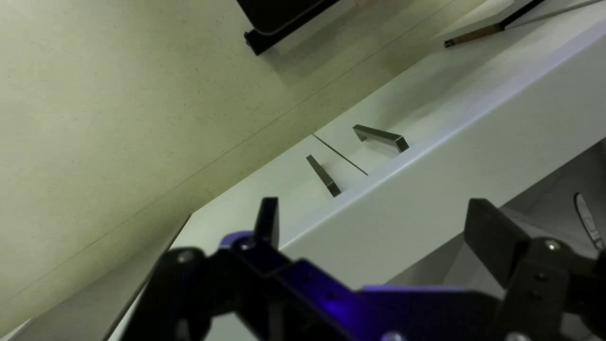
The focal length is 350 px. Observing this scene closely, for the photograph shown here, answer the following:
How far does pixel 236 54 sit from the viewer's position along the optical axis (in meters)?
1.152

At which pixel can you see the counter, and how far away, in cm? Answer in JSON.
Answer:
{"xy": [416, 203], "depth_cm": 37.0}

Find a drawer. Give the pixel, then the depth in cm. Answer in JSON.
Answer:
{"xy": [474, 23], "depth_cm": 90.5}

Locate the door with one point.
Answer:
[279, 185]

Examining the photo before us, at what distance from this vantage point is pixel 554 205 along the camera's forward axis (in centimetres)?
55.3

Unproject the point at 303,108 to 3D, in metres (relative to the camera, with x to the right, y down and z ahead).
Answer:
(-0.009, -0.225, 1.225)

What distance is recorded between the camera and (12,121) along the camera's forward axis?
1.113 metres

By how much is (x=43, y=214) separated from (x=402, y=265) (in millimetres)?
1301

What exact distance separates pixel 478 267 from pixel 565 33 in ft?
1.187

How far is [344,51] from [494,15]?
479 mm

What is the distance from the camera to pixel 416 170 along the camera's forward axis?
363 mm

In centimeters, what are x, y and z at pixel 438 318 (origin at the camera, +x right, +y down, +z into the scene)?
(3.3, 3.6, 8.6)

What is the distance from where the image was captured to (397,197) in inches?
14.44

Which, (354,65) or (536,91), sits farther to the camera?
(354,65)

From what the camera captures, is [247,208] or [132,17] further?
[132,17]

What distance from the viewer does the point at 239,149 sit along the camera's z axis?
4.020 feet

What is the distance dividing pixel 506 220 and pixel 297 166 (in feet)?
2.206

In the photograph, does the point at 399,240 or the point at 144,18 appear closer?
the point at 399,240

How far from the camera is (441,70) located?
78.6 centimetres

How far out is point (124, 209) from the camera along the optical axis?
4.024ft
